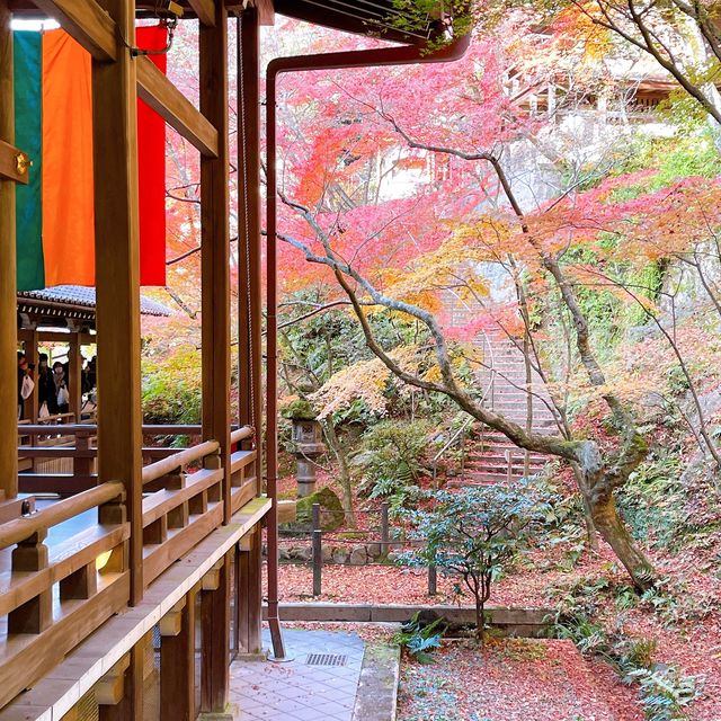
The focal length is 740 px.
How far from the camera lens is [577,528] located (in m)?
13.2

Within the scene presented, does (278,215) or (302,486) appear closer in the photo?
(278,215)

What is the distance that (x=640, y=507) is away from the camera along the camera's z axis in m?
12.8

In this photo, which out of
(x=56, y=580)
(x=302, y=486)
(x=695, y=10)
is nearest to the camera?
(x=56, y=580)

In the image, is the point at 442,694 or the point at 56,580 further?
the point at 442,694

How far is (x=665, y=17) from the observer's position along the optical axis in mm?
6723

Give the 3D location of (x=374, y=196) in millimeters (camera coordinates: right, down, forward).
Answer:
(299, -3478, 15797)

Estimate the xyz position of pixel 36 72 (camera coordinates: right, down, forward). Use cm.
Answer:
(-224, -199, 515)

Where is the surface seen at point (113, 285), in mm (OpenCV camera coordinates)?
(-1201, -364, 3615)

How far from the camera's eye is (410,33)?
7.56m

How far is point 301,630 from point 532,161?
1270 centimetres

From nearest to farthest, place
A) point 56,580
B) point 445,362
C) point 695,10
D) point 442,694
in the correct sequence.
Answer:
point 56,580 → point 695,10 → point 442,694 → point 445,362

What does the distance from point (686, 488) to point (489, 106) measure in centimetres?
697

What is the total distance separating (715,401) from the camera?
1292 centimetres

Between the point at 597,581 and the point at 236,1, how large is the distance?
28.3 ft

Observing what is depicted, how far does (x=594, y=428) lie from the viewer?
15.8 meters

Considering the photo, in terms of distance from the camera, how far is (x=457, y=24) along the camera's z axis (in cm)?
671

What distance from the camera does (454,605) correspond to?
10.0 metres

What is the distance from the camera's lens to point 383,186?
1659 centimetres

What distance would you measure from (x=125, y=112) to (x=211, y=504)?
3.01 metres

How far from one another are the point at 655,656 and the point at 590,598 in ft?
5.43

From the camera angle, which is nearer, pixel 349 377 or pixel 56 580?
pixel 56 580

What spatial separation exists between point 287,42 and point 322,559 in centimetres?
1020
